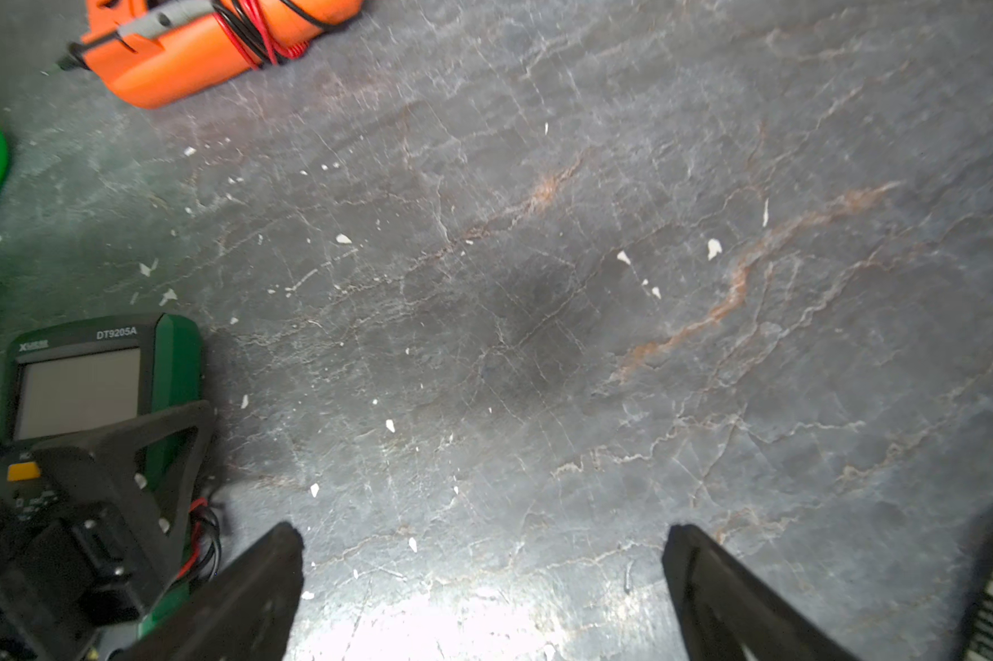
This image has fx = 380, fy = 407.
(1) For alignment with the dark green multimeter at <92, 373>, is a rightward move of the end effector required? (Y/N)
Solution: N
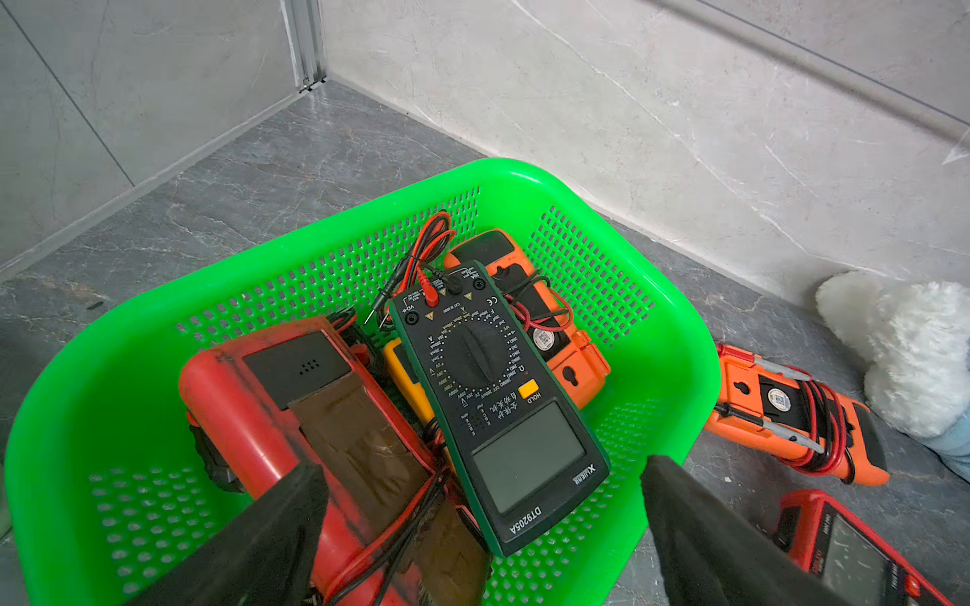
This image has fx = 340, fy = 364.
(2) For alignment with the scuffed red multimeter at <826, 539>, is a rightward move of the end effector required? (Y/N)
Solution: Y
